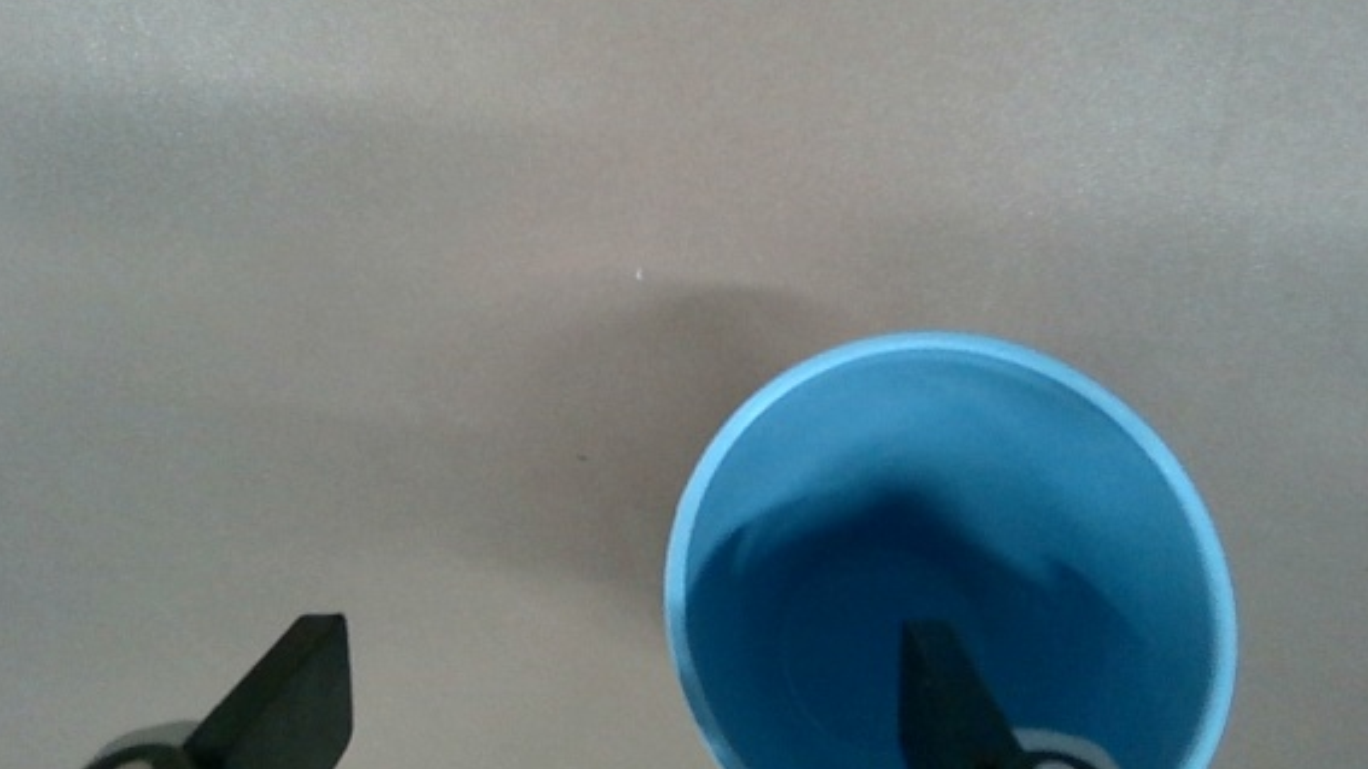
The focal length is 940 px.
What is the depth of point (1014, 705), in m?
0.182
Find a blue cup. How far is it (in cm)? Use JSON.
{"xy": [913, 478], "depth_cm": 18.6}
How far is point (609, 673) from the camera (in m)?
0.245
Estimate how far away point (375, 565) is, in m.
0.243
